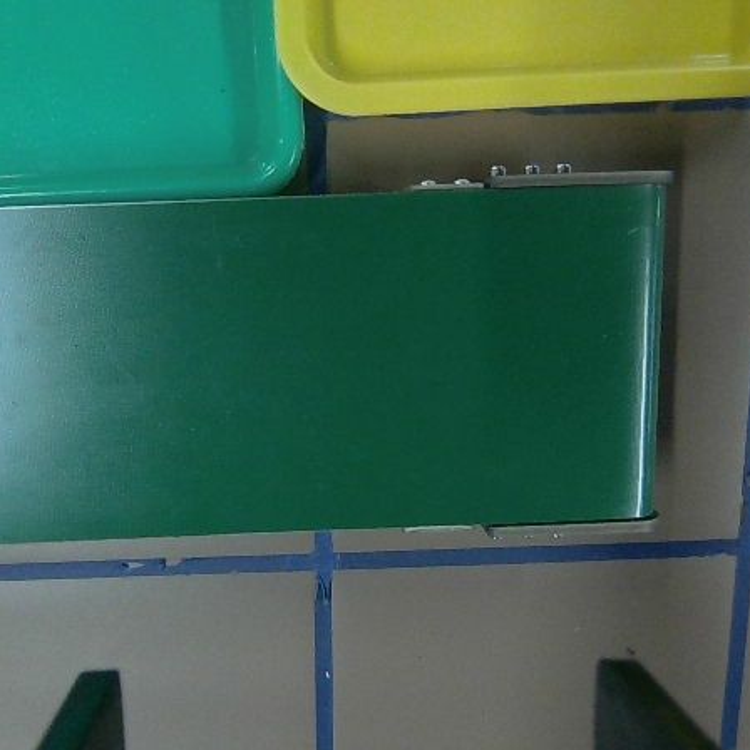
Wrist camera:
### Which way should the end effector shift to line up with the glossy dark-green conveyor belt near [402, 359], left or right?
It's right for the glossy dark-green conveyor belt near [402, 359].

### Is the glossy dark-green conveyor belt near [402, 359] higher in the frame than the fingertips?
Yes.

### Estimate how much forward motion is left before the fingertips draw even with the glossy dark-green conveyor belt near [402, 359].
Approximately 7.5 in.

